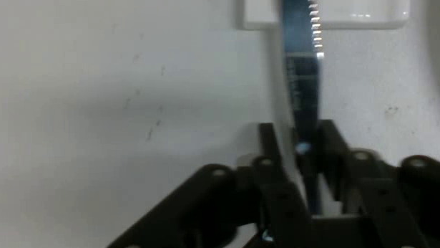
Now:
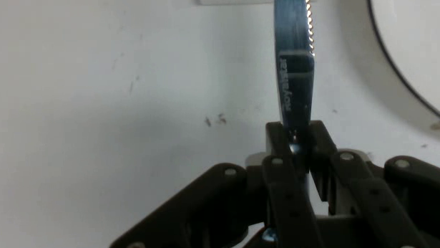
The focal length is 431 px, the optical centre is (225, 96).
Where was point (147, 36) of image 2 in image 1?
[169, 66]
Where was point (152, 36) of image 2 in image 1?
[176, 67]
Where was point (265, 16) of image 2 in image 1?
[329, 44]
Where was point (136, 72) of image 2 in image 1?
[154, 113]
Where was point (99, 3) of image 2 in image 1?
[107, 20]
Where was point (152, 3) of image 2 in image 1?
[176, 22]
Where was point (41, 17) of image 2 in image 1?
[28, 36]
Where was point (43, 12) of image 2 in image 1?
[30, 30]
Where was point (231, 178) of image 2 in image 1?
on the gripper
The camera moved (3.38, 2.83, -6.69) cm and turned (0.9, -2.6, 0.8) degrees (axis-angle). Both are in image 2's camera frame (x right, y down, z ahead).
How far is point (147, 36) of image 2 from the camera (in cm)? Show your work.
Same point in image 1: (169, 66)
Lens distortion: small
Without the rotation = (169, 66) rotated by (-0.9, 2.6, -0.8) degrees = (188, 74)
Shift in x = 188 - 147 = 41 px
Pixels from centre = 188 - 225 = -37 px
Depth = (focal length * move right - pixels from centre * move ahead) / shift = (431 * 3.38 - (-37) * (-6.69)) / 41 = (1456.78 - 247.53) / 41 = 1209.25 / 41 = 29.5 cm
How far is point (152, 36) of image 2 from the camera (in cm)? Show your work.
Same point in image 1: (176, 67)
Lens distortion: small
Without the rotation = (176, 67) rotated by (-0.9, 2.6, -0.8) degrees = (195, 74)
Shift in x = 195 - 152 = 43 px
Pixels from centre = 195 - 225 = -30 px
Depth = (focal length * move right - pixels from centre * move ahead) / shift = (431 * 3.38 - (-30) * (-6.69)) / 43 = (1456.78 - 200.7) / 43 = 1256.08 / 43 = 29.2 cm
